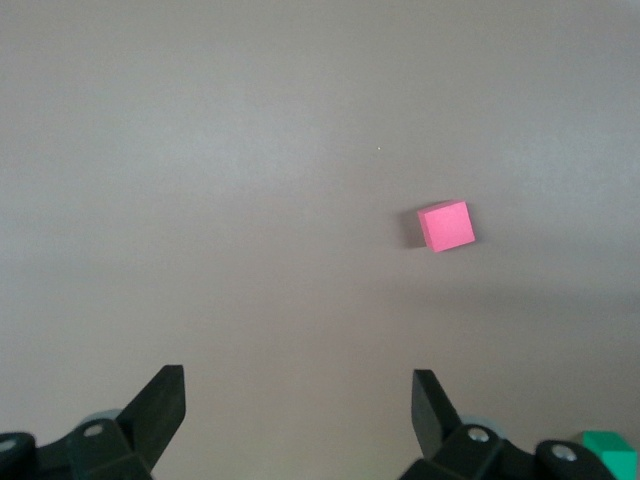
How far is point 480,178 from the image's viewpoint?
59.3 centimetres

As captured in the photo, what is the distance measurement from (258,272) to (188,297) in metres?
0.132

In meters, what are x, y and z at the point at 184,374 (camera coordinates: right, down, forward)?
(-0.245, 0.230, 0.683)

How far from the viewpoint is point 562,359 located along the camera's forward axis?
2.043 ft

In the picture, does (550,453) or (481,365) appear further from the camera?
(481,365)

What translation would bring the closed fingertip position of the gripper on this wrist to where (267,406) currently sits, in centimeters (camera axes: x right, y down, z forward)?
(-8.7, 22.3, 51.4)

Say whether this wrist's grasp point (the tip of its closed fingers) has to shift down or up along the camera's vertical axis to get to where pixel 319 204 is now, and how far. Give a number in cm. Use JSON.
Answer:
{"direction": "up", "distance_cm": 12.6}

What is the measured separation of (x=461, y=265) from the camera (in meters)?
0.614

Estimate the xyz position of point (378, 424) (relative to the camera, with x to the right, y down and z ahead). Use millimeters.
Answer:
(95, 311, 666)

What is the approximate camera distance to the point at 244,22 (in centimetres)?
58.8

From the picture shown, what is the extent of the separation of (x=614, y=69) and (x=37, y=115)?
0.898 meters

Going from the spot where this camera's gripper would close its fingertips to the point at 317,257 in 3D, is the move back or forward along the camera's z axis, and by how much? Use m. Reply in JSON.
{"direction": "forward", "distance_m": 0.468}

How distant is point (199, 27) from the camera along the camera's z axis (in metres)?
0.595

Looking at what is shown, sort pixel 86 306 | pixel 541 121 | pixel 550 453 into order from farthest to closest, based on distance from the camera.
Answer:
pixel 86 306 > pixel 541 121 > pixel 550 453

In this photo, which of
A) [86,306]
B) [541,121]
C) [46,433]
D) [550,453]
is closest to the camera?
[550,453]

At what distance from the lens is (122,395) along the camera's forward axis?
2.295 ft

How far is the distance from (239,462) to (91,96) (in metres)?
0.679

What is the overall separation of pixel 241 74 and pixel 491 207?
439 millimetres

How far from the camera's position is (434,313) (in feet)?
2.065

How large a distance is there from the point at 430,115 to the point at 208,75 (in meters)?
0.350

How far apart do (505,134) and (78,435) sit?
624mm

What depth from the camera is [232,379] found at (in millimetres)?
676

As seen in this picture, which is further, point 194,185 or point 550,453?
point 194,185

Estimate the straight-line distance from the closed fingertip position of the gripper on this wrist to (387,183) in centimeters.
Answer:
48.1

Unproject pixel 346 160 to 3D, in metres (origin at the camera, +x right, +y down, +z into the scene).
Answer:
(0.036, -0.131, 0.605)

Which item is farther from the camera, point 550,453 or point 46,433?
point 46,433

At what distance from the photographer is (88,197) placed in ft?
2.132
